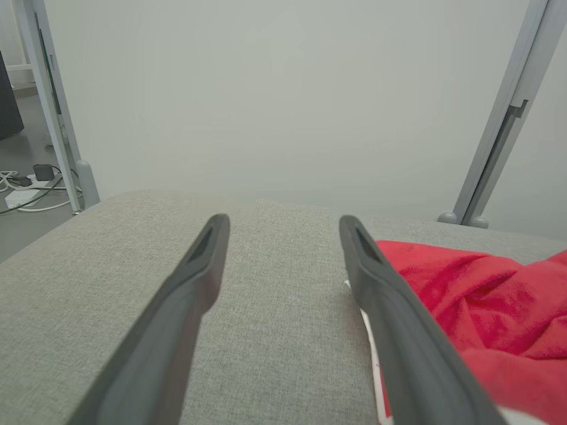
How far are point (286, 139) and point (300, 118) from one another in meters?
0.059

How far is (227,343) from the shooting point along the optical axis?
0.210m

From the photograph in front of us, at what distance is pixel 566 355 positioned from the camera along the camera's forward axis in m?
0.163

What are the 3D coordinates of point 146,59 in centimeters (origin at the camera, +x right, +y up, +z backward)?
(-30.7, 34.4, -64.8)

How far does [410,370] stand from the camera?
56 mm

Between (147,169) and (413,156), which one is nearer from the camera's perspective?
(413,156)

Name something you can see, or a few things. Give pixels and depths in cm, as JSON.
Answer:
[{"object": "red cloth", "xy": [535, 318], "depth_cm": 19.1}]

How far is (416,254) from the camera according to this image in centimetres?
24.5

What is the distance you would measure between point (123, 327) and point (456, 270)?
0.851ft

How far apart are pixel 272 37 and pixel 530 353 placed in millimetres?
616

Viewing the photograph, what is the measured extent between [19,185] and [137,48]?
95.0 cm

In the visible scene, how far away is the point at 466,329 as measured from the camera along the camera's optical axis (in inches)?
7.50

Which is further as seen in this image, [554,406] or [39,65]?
[39,65]

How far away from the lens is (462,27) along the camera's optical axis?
0.489 metres

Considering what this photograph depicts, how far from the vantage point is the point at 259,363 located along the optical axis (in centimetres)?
19.7

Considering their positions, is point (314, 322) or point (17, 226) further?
point (17, 226)

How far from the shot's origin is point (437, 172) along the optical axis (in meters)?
0.629

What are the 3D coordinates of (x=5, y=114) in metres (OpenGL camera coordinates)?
(-1.456, 0.514, -1.492)
